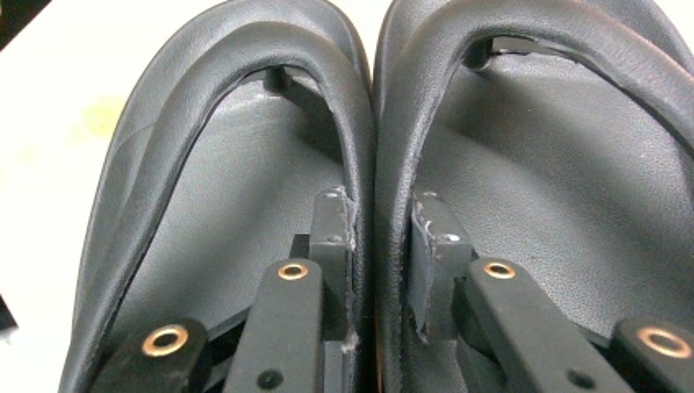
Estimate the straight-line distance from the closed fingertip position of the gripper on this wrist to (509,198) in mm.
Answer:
83

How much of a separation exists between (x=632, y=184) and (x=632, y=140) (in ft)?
0.07

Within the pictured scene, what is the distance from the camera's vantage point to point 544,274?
145 mm

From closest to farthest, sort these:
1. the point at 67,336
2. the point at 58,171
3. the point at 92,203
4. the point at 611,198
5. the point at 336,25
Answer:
the point at 611,198, the point at 336,25, the point at 67,336, the point at 92,203, the point at 58,171

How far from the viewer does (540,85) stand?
17.6 cm

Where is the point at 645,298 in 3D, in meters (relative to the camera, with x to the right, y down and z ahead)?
(0.115, 0.039, 0.135)

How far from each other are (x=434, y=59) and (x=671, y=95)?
76 mm

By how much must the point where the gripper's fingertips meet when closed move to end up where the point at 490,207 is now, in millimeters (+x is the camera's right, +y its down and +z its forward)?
(56, -4, 47)

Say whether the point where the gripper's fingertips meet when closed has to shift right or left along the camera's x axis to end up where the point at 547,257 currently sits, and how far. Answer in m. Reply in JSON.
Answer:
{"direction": "right", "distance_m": 0.077}

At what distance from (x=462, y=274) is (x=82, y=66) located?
37.8 cm

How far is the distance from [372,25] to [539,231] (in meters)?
0.17

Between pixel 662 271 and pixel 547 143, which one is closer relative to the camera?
pixel 662 271

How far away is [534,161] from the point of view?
0.17 meters

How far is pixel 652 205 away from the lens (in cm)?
15.7

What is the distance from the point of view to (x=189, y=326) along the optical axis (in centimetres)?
6.2

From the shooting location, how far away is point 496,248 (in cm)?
14.8

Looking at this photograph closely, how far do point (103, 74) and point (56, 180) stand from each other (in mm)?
100

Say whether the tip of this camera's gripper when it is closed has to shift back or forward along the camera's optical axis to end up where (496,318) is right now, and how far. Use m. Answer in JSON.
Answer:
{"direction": "back", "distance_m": 0.051}

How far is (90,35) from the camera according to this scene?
0.33m

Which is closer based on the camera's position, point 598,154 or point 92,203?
point 598,154

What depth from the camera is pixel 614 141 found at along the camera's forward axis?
168 mm

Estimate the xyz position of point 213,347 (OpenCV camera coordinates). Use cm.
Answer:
(-2.4, 2.7, 6.3)

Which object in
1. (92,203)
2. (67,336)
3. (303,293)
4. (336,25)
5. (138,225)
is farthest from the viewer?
(92,203)

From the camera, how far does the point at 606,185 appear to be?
16.3cm

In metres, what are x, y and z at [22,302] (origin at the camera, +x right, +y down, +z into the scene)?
(-0.212, 0.069, 0.232)

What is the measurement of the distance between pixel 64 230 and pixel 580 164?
1.045 ft
